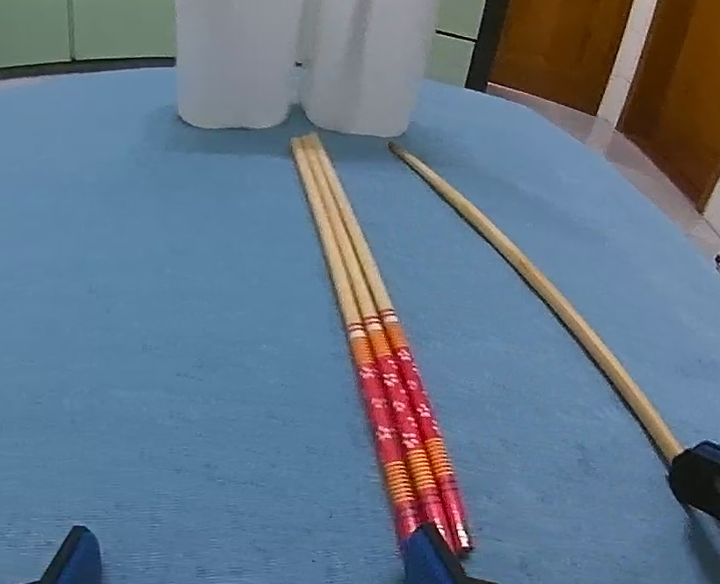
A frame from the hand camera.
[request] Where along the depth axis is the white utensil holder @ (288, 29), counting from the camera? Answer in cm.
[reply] It's 26.6 centimeters away.
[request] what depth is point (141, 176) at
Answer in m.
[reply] Close to 0.239 meters.
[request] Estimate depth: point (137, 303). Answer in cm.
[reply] Approximately 17.3 centimeters.
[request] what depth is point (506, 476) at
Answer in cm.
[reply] Approximately 15.2 centimeters.
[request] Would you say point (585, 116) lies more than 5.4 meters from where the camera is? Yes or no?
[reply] no
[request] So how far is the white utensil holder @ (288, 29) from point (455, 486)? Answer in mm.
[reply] Estimated: 239 millimeters.
